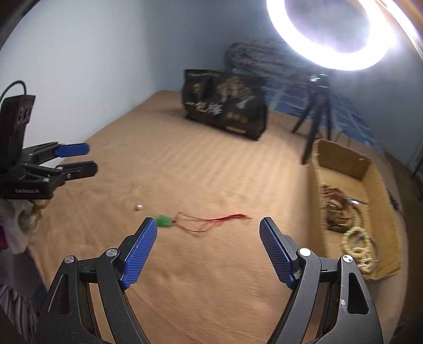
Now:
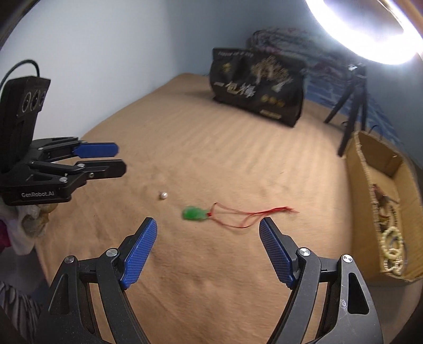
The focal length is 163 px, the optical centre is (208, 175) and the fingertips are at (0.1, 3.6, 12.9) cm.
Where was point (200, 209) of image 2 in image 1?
[168, 217]
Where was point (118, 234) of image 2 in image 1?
[104, 240]
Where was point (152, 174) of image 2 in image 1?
[129, 189]
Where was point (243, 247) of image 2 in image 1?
[202, 248]
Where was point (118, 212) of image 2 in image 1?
[103, 222]
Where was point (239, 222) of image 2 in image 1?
[198, 228]
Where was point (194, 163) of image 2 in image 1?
[164, 178]
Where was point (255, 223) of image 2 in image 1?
[212, 228]
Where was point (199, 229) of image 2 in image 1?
[167, 233]
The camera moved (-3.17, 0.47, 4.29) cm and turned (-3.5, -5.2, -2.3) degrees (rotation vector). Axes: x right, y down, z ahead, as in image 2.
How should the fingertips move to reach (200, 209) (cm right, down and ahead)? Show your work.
Match in image 1: (168, 217)
Lens distortion: too large to triangulate
Estimated depth ≈ 20.1 cm
Right of the camera = (x - centre x) × depth / focal length = (200 - 208) × 20.1 / 163 = -1.0 cm
Down from the camera = (y - centre y) × depth / focal length = (209 - 175) × 20.1 / 163 = 4.2 cm
Offset = (right, down, depth) - fingertips = (-1.0, 4.2, 20.1) - (0.1, 3.6, 12.9) = (-1.1, 0.6, 7.2) cm
Would the fingertips close on that exact spot? no
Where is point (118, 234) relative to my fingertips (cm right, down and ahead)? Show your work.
Match in image 1: (104, 240)
Lens distortion: too large to triangulate
Estimated depth ≈ 18.5 cm
Right of the camera ≈ -12.0 cm
Down from the camera ≈ 7.9 cm
Offset = (right, down, depth) - fingertips = (-12.0, 7.9, 18.5) - (0.1, 3.6, 12.9) = (-12.1, 4.3, 5.6) cm
Would the fingertips close on that exact spot? no
